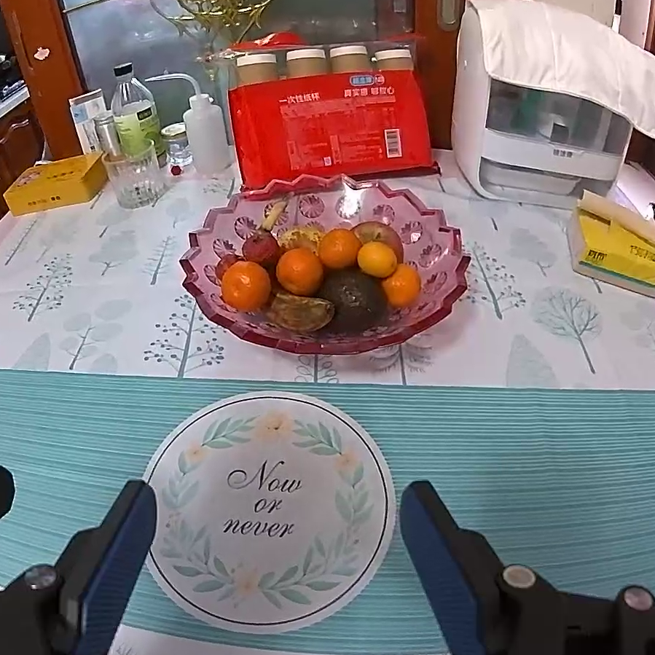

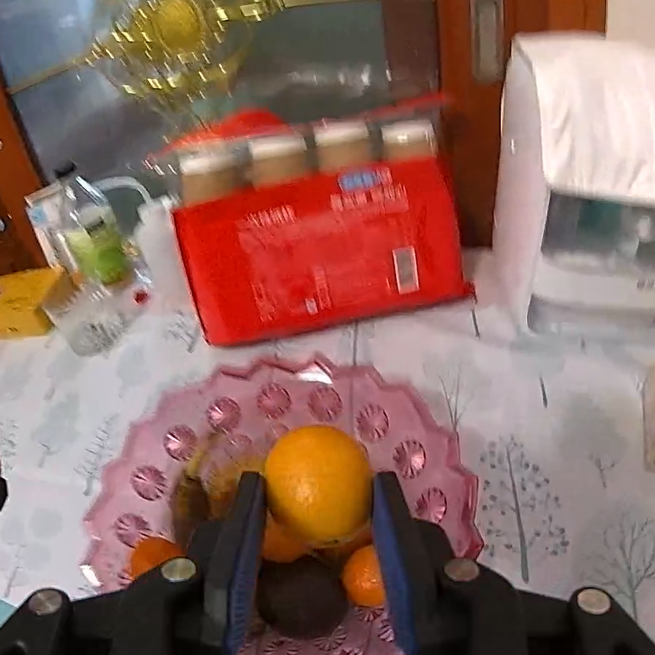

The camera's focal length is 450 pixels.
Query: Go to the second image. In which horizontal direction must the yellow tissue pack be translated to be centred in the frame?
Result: Right
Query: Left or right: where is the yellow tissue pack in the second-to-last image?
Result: Right
